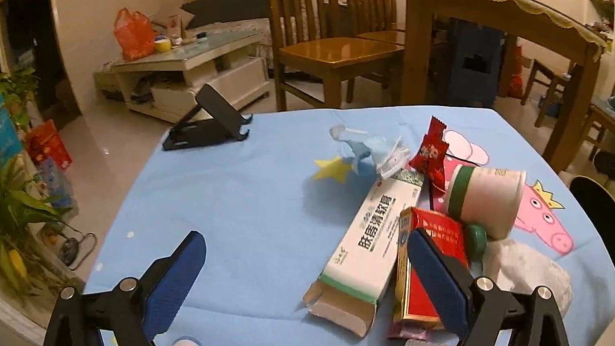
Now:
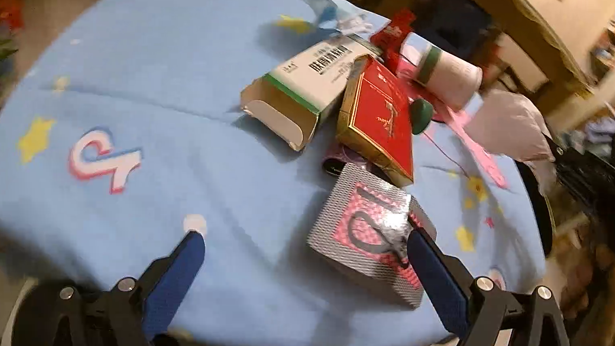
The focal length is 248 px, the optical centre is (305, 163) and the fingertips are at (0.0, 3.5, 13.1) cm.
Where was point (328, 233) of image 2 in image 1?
out of view
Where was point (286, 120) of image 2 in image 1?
[349, 315]
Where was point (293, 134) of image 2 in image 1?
[357, 325]
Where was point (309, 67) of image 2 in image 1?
[359, 246]
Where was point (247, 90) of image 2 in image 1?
[308, 293]
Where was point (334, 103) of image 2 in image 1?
[390, 276]
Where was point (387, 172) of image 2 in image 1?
[446, 328]
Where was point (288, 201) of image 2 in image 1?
out of view
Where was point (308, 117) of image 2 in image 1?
[367, 309]
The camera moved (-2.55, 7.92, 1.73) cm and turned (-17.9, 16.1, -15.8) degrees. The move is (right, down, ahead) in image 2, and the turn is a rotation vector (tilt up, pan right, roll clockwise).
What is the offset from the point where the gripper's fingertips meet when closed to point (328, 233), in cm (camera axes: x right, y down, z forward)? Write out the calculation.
In image 1: out of view, so can't triangulate
Depth ≈ 11.5 cm
Right of the camera ≈ 1.1 cm
Down from the camera ≈ 3.4 cm
From the fingertips = (right, down, depth) - fingertips = (1.1, 3.4, 11.5) - (0.0, 3.5, 13.1) = (1.1, -0.1, -1.6) cm
Would the fingertips close on that exact spot? yes
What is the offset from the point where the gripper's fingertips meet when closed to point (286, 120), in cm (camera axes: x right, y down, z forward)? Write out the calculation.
In image 1: (349, 315)
Lens distortion: too large to triangulate
Depth ≈ 15.1 cm
Right of the camera = (x - centre x) × depth / focal length = (286 - 305) × 15.1 / 248 = -1.2 cm
Down from the camera = (y - centre y) × depth / focal length = (120 - 163) × 15.1 / 248 = -2.6 cm
From the fingertips = (right, down, depth) - fingertips = (-1.2, -2.6, 15.1) - (0.0, 3.5, 13.1) = (-1.2, -6.1, 2.0) cm
Would the fingertips close on that exact spot? no
